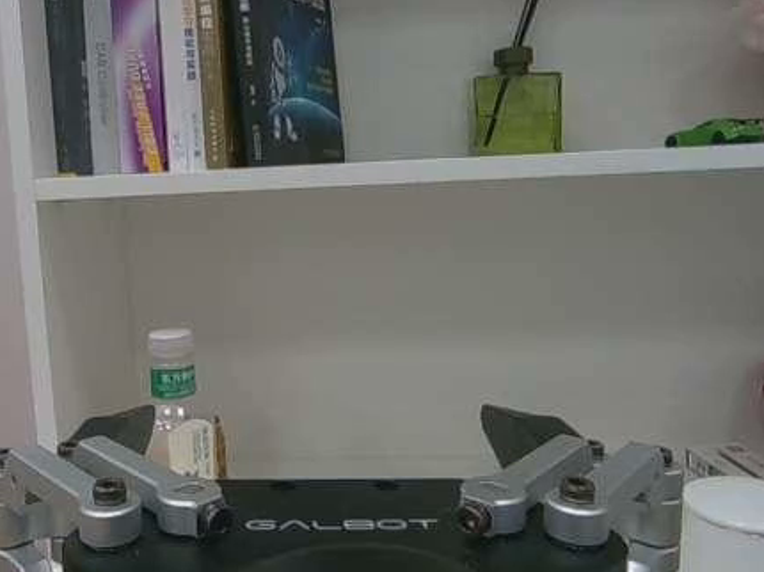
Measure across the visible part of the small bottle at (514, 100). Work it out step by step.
Actual span ≈ 9.1 cm
Edge pixels: (473, 100), (560, 100)
Span in the image = 560 - 473 = 87 px
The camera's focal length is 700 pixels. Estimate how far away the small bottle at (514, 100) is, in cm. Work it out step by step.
Depth = focal length × actual span / span in the image = 700 × 9.1 / 87 = 73.2 cm
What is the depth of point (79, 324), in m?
0.672
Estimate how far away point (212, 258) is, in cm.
82.8
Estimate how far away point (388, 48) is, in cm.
78.0
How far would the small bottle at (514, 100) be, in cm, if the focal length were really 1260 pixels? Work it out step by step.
Depth = focal length × actual span / span in the image = 1260 × 9.1 / 87 = 131.8 cm
